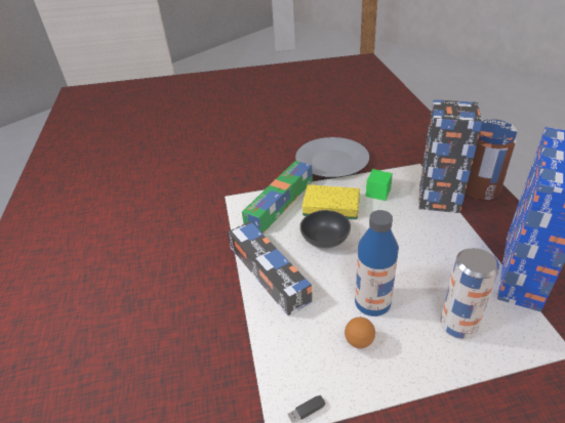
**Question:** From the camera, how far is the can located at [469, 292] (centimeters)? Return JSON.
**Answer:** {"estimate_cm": 55}

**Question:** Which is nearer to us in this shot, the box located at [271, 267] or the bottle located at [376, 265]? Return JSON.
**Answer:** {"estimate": "bottle"}

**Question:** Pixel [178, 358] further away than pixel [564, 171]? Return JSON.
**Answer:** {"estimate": true}

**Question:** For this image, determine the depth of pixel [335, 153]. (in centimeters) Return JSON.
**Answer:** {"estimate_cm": 101}

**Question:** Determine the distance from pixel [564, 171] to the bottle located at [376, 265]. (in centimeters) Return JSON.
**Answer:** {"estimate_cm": 27}

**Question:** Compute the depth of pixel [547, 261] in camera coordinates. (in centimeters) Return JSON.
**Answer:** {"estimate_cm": 58}

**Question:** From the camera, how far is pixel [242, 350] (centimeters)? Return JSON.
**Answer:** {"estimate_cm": 63}

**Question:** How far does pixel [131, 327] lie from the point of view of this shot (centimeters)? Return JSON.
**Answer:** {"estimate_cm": 68}

